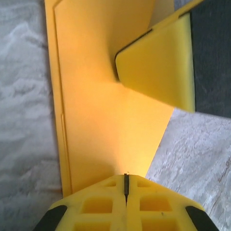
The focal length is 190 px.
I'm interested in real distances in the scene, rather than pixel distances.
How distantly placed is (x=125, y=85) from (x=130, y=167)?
0.147 ft

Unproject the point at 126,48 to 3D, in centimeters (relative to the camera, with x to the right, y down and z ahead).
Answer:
(0.5, -2.9, 8.2)

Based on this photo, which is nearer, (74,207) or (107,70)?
(74,207)

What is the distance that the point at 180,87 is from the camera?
6.9cm

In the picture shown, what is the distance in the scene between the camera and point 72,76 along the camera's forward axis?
0.078 m

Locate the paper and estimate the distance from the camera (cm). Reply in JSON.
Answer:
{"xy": [101, 106], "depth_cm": 8.9}

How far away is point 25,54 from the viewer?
0.217ft

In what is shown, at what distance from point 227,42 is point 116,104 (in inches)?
2.11

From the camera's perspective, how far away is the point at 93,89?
8.5 centimetres

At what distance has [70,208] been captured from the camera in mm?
63

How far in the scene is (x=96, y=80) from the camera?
86 mm

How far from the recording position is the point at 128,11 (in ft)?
0.322

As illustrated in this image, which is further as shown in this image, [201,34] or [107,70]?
[107,70]

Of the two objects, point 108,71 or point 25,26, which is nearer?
point 25,26

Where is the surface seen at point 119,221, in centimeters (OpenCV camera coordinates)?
(0.1, 3.2, 5.6)

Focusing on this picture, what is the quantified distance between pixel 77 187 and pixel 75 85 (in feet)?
0.142

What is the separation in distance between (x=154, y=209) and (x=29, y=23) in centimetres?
8.2

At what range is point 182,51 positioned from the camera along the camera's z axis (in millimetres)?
63
